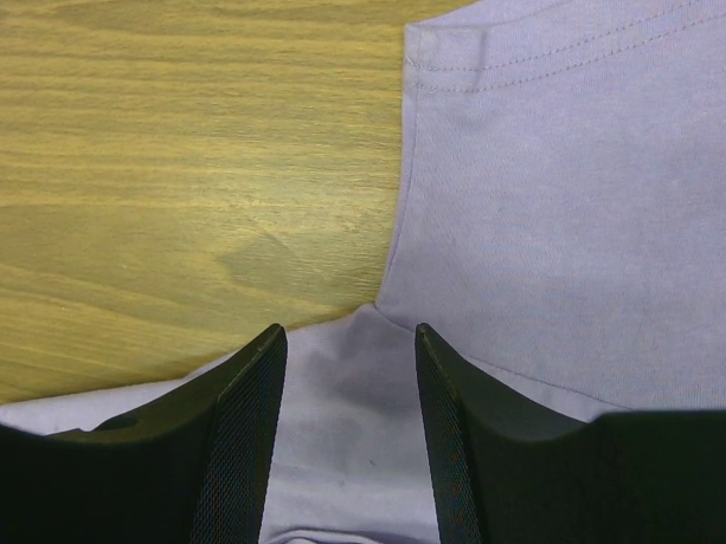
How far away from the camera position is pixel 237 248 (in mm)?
189

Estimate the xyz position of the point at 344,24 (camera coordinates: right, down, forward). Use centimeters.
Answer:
(-0.7, -9.0, 16.8)

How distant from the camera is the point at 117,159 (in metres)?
0.196

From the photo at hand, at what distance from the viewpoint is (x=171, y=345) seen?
202mm

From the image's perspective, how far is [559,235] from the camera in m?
0.160

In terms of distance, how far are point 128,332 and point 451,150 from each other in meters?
0.158

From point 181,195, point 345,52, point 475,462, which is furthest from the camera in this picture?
point 181,195

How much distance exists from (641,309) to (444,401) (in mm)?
101

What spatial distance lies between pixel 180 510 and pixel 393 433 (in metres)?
0.124

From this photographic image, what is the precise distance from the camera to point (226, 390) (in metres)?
0.092

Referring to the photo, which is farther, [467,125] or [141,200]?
[141,200]

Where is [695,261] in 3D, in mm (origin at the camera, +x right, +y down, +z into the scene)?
(111, -3, 152)

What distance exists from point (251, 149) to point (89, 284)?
9.9 cm

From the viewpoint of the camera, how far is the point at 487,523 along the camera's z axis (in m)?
0.064

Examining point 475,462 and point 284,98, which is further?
point 284,98

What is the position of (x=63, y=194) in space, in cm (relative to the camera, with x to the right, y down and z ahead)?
(-13.3, -3.4, 20.5)

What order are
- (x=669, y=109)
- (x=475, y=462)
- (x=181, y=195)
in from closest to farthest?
(x=475, y=462) < (x=669, y=109) < (x=181, y=195)

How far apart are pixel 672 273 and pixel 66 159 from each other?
243mm

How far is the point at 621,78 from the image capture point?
5.91 inches

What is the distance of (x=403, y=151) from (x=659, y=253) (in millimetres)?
94

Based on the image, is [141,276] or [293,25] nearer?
[293,25]

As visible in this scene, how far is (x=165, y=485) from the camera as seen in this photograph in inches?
2.44

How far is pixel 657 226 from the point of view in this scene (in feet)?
0.502
